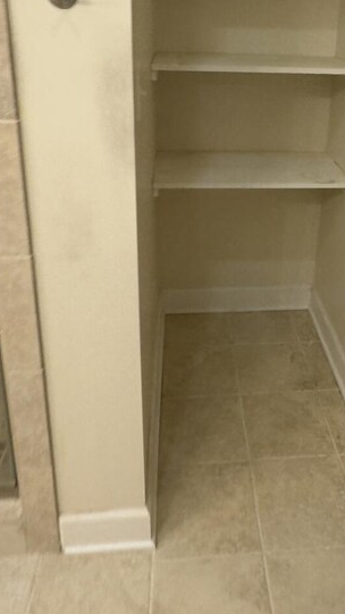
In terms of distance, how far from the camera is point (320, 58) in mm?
1873

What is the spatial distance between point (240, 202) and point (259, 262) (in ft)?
1.01

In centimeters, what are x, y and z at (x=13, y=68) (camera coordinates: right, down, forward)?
(-30, -45, 99)

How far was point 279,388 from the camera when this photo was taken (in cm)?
212

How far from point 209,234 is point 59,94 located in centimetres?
141

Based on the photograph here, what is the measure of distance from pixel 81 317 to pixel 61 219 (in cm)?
24

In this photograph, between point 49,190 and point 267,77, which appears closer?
point 49,190

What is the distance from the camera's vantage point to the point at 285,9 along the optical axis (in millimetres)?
1822

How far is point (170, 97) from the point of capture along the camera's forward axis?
2.02m

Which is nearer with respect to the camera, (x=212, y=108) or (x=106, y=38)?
(x=106, y=38)

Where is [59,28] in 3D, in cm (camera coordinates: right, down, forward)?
(-21, -51, 95)

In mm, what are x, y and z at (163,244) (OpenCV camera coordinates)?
(-35, -281, 2385)

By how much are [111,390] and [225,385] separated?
33.1 inches

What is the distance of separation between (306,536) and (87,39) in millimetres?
1409

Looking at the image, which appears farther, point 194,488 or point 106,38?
point 194,488

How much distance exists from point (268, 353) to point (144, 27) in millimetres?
1415

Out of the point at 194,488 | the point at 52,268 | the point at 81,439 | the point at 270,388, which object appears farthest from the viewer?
the point at 270,388

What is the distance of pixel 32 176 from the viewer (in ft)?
3.62

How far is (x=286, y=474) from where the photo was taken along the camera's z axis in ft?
5.94

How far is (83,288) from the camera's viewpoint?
1237 millimetres

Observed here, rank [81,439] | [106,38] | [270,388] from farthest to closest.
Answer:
[270,388], [81,439], [106,38]

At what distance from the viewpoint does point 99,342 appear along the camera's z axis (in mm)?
1312

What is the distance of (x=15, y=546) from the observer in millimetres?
1650
